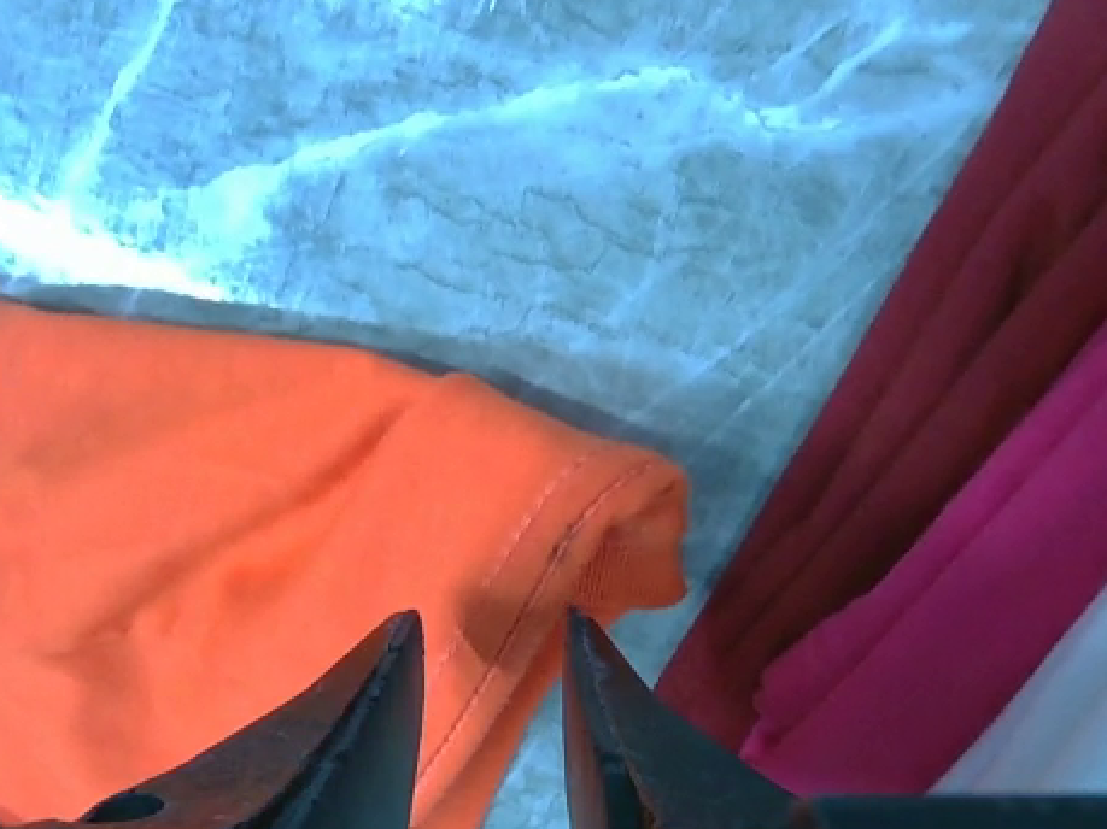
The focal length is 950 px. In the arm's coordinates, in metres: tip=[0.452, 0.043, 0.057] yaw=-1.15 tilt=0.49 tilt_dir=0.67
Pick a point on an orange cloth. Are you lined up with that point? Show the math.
Orange cloth: at (47, 548)
Spot straight below the gripper: (506, 584)
Offset right in the image: about -0.094 m
Offset up in the image: about -0.002 m
Image right, in the arm's axes = (cos(yaw), sin(yaw)) = (cos(-1.15), sin(-1.15)) = (0.408, -0.913)
Image up, in the arm's axes = (-sin(yaw), cos(yaw)) = (0.913, 0.408)
Move = offset right * image right + offset up * image up = -0.094 * (0.408, -0.913) + (-0.002) * (0.913, 0.408) = (-0.040, 0.085) m
New position = tip + move = (0.452, 0.043) + (-0.040, 0.085) = (0.412, 0.128) m
Length of the move = sqrt((-0.040)^2 + 0.085^2) = 0.094 m
Lined up (within 0.02 m)? 0.094 >= 0.02, so no
